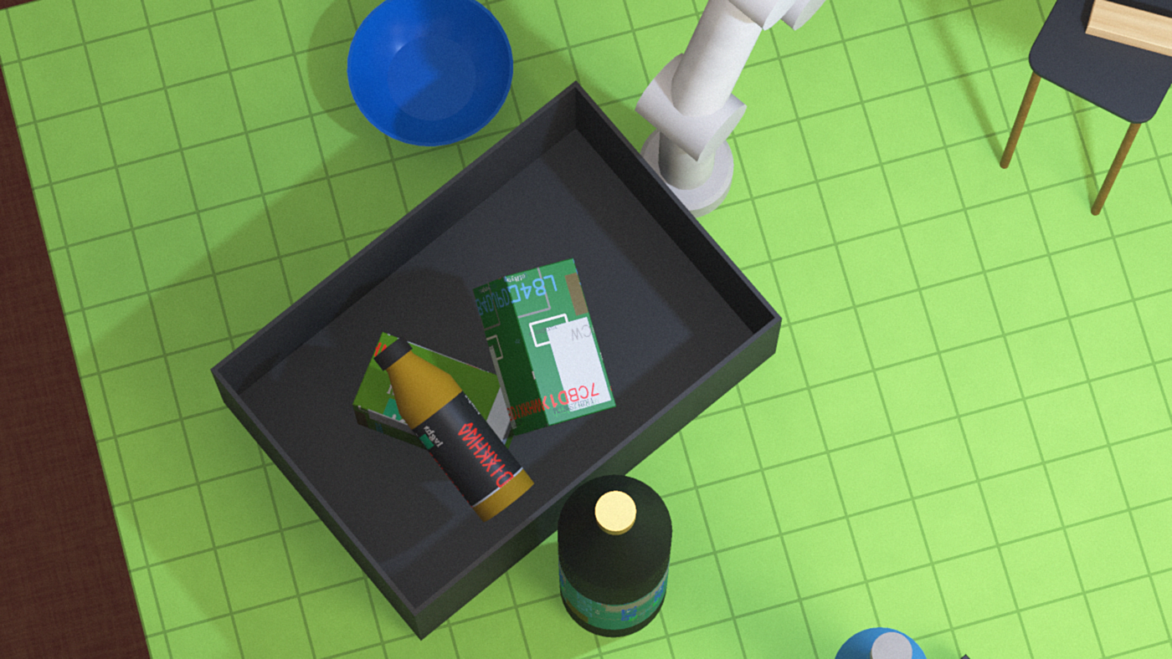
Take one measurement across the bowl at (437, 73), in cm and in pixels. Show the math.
Actual size ≈ 13.8 cm
Opposite edges: (347, 73), (512, 73)
Size in pixels = 512 - 347 = 165 px
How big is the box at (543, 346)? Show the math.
Actual size ≈ 12.3 cm
Opposite edges: (522, 272), (565, 420)
Size in pixels = √((565 - 522)² + (420 - 272)²) = 154 px
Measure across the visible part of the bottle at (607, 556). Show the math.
Actual size ≈ 8.5 cm
Opposite edges: (558, 556), (670, 556)
Size in pixels = 670 - 558 = 112 px
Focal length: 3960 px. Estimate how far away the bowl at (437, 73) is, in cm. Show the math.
Distance from the camera = focal length · actual size / size in pixels = 3960 · 13.8 / 165 = 331.2 cm
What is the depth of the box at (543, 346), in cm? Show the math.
Distance from the camera = focal length · actual size / size in pixels = 3960 · 12.3 / 154 = 316.3 cm
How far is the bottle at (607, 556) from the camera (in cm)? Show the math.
Distance from the camera = focal length · actual size / size in pixels = 3960 · 8.5 / 112 = 300.5 cm
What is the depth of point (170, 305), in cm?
330.4
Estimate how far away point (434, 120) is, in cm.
333.8
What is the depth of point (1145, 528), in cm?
325.8
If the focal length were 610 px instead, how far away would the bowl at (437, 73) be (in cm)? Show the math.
Distance from the camera = focal length · actual size / size in pixels = 610 · 13.8 / 165 = 51.0 cm
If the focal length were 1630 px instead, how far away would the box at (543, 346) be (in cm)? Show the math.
Distance from the camera = focal length · actual size / size in pixels = 1630 · 12.3 / 154 = 130.2 cm
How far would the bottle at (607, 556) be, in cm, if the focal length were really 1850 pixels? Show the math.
Distance from the camera = focal length · actual size / size in pixels = 1850 · 8.5 / 112 = 140.4 cm
